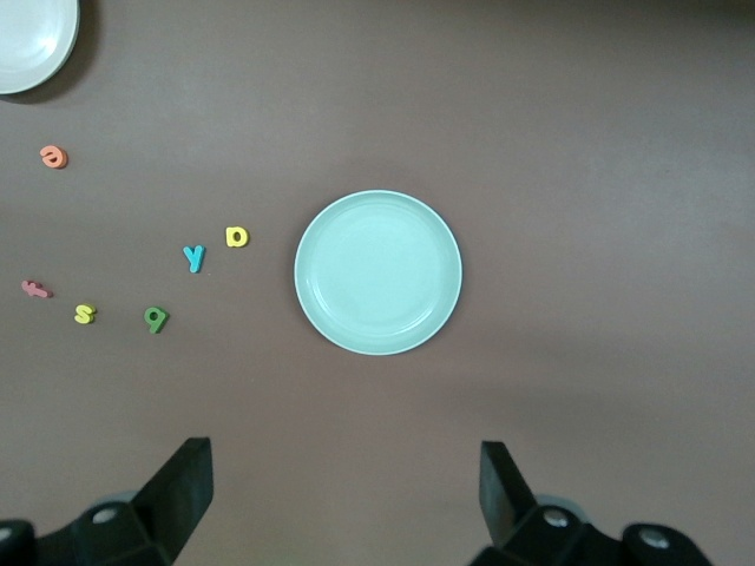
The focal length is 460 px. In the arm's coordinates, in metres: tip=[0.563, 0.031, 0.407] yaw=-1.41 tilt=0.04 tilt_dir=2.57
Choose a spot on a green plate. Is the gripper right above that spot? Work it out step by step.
Green plate: pixel (378, 272)
Going straight down, the gripper lands at: (377, 285)
Gap right in the image ≈ 0.002 m
Gap up in the image ≈ 0.016 m
Image right, in the arm's axes = (cos(yaw), sin(yaw)) = (cos(-1.41), sin(-1.41)) = (0.160, -0.987)
Image up, in the arm's axes = (-sin(yaw), cos(yaw)) = (0.987, 0.160)
Move = gap right × image right + gap up × image up = 0.002 × (0.160, -0.987) + 0.016 × (0.987, 0.160) = (0.016, 0.001) m
Goal = tip + move = (0.563, 0.031) + (0.016, 0.001) = (0.579, 0.032) m
Length of the move = √(0.016² + 0.001²) = 0.016 m
Lined up (within 0.02 m)? 0.016 < 0.02, so yes
